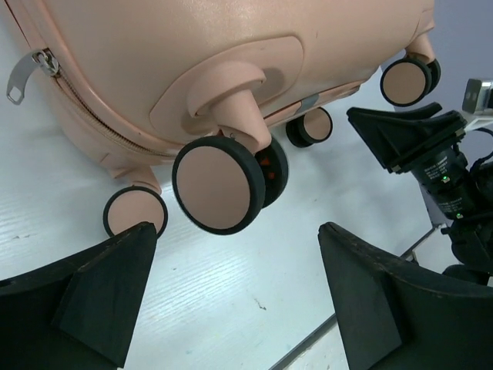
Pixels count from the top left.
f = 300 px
Which way should the wrist shift in the image, right or left, to go from hovering above the corner wheel at (310, 129) to hovering above the zipper track at (96, 122)? left
Turned upside down, would this picture show the corner wheel at (310, 129) on the gripper's right? no
Is a rightward sweep from the image centre the one that risks meeting the zipper track at (96, 122)? no
